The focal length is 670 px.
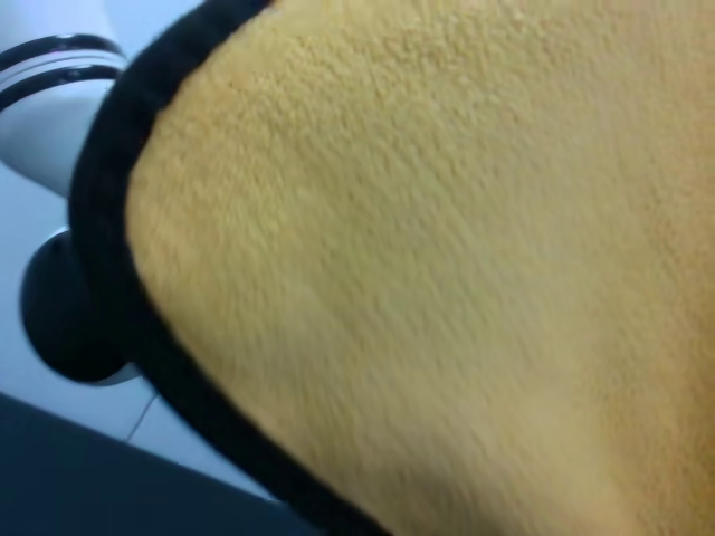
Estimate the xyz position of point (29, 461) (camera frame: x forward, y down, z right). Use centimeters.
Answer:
(52.4, 14.7, -25.7)

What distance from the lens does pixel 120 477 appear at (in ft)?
1.90

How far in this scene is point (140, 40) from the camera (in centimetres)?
60.3

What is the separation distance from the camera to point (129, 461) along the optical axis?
613 mm

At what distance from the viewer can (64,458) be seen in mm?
555

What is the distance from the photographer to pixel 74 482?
1.737 feet

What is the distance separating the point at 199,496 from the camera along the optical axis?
2.047 ft

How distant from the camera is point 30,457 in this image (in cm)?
53.0

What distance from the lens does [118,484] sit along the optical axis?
1.853ft

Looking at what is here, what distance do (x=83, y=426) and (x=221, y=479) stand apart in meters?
0.14

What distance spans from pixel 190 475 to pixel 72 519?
177mm

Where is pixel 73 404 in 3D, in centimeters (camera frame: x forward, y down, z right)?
(63.3, 12.5, -27.0)

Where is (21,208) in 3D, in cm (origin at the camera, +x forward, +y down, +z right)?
(59.9, -5.4, -30.1)

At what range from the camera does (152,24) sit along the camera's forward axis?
60.4 cm
